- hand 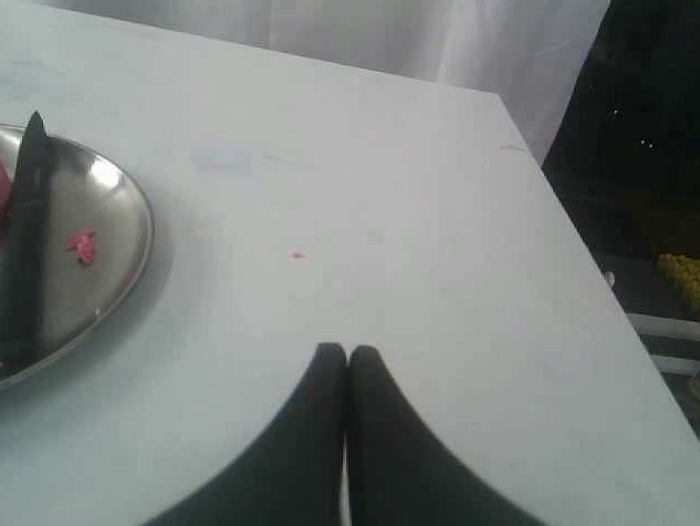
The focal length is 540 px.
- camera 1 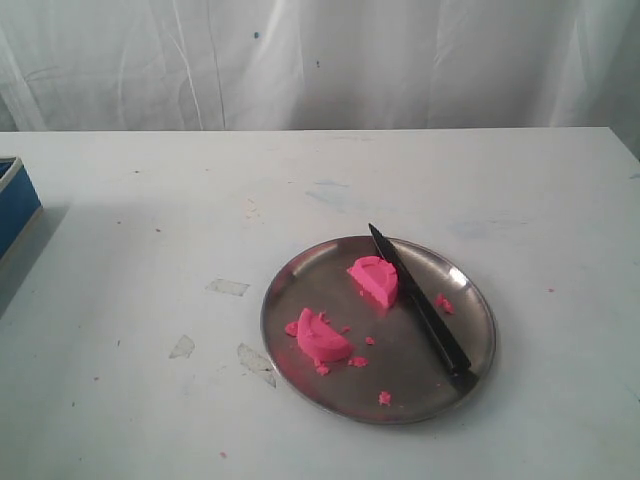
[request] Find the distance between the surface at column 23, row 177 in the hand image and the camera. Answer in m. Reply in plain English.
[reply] It's roughly 0.373 metres from the lens.
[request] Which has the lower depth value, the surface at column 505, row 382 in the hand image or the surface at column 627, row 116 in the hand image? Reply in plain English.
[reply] The nearer one is the surface at column 505, row 382 in the hand image.
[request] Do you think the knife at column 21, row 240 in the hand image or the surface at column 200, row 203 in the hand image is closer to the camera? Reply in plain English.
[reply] the knife at column 21, row 240 in the hand image
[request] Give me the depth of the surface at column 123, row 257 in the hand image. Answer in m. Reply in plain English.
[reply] That's 0.357 metres.
